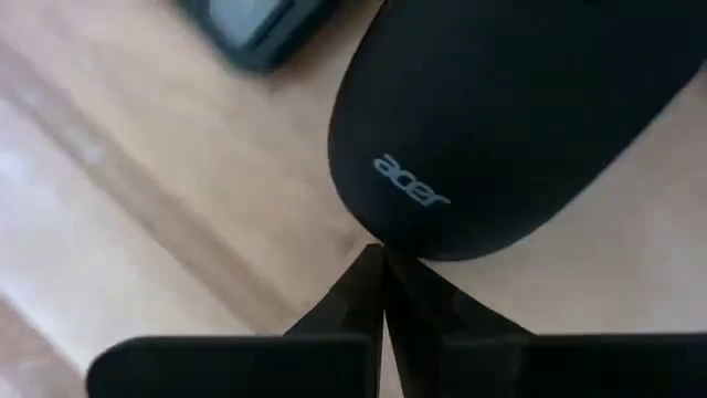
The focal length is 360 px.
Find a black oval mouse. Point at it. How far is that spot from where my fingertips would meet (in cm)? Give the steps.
Where the fingertips would meet: at (385, 261), depth ≈ 10.9 cm
Black oval mouse: at (502, 92), depth ≈ 6.8 cm
Ahead = object depth − fingertip depth = 6.8 − 10.9 = -4.1 cm
Right of the fingertips ≈ 1.8 cm
Down from the fingertips ≈ -3.9 cm
Straight-line distance = √(ahead² + right² + down²) = √((-4.1)² + 1.8² + (-3.9)²) = 5.9 cm
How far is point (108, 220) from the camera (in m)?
0.131
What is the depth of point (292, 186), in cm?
11.2
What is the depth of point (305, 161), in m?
0.111
